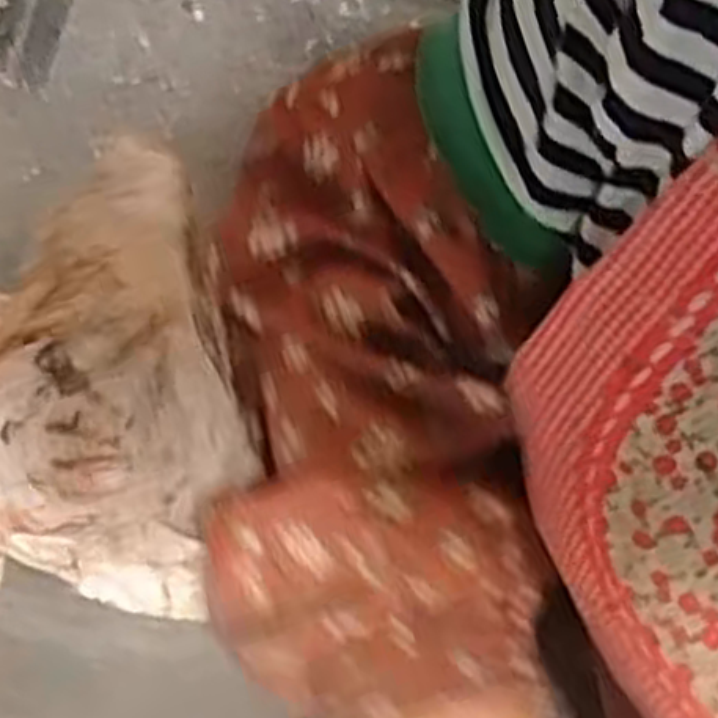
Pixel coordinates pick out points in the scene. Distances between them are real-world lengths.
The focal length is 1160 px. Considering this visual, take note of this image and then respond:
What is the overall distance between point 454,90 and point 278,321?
0.084m

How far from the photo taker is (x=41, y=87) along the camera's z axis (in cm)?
52.6

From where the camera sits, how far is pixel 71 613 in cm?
41.9

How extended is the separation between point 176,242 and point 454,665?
0.153 metres

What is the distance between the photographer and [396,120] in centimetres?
33.0

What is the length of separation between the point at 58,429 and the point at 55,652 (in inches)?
3.56

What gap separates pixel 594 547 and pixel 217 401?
14.7 cm

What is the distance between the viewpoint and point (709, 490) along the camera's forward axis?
0.855ft

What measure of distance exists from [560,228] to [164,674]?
21.8 cm

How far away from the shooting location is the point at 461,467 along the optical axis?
1.070ft

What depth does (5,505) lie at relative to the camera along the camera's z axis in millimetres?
376

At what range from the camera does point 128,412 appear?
378 millimetres

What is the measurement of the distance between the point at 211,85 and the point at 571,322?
30.7 cm

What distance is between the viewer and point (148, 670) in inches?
16.40

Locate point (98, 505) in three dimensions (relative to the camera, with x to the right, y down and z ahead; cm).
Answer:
(-8.6, 4.7, 38.1)

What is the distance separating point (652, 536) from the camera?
10.62 inches

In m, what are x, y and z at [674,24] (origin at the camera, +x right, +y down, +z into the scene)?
(0.069, -0.074, 0.252)

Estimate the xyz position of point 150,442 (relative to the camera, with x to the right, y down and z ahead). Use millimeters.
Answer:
(-69, 27, 381)
